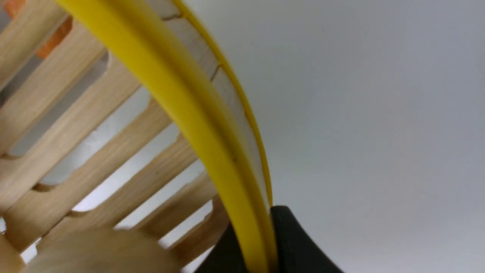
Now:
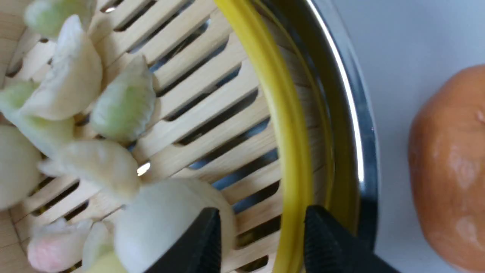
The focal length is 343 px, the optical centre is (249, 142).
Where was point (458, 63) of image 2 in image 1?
out of view
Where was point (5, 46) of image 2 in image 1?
out of view
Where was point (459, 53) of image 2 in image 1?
out of view
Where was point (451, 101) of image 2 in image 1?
out of view
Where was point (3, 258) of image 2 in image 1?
out of view
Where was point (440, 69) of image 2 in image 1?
out of view
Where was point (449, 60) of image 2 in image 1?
out of view
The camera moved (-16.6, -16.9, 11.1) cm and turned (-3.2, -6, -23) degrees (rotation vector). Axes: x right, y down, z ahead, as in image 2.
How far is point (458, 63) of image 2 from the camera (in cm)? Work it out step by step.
Same point in image 1: out of view, so can't triangulate
Depth ≈ 18.2 cm
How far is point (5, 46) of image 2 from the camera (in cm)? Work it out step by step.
Same point in image 1: out of view, so can't triangulate
Depth ≈ 21.2 cm
